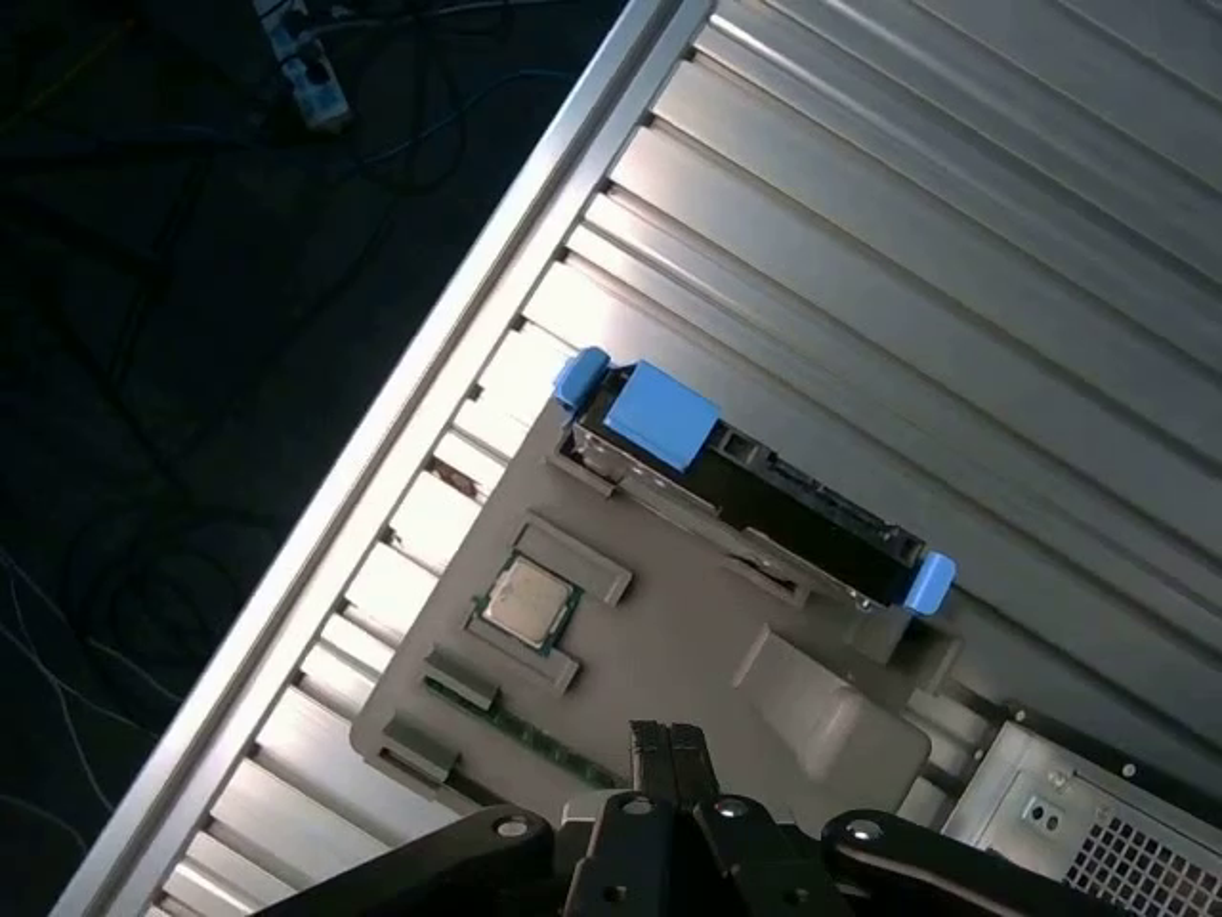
The width across the processor chip located at [527, 606] works out to 3.6cm.
The processor chip located at [527, 606] appears at a camera distance of 34.3cm.
